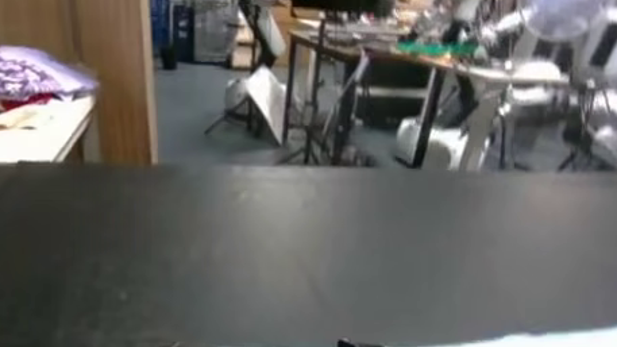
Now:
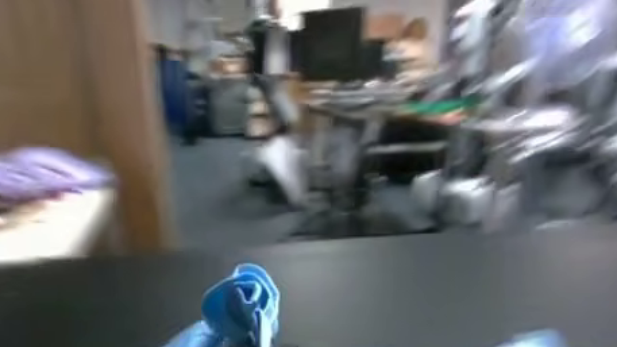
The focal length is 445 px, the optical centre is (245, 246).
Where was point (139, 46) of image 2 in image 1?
out of view
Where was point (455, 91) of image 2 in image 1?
[450, 35]
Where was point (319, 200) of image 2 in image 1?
[299, 138]
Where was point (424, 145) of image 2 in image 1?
[407, 91]
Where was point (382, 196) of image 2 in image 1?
[361, 140]
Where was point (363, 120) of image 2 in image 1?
[357, 56]
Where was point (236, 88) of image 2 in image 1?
[223, 11]
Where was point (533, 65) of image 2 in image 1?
[530, 15]
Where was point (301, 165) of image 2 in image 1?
[282, 101]
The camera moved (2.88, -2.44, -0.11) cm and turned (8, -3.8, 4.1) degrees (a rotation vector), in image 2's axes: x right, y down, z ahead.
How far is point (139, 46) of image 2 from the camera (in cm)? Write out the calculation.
Same point in image 1: out of view, so can't triangulate
Depth ≈ 88.7 cm
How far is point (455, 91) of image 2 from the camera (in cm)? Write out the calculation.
Same point in image 1: (450, 35)
Lens distortion: small
With the camera's turn undone = (450, 35) rotated by (-8, 3.8, -4.1) degrees = (461, 87)
Parallax in x = 461 - 455 = 6 px, too small to triangulate
Depth ≈ 270.9 cm
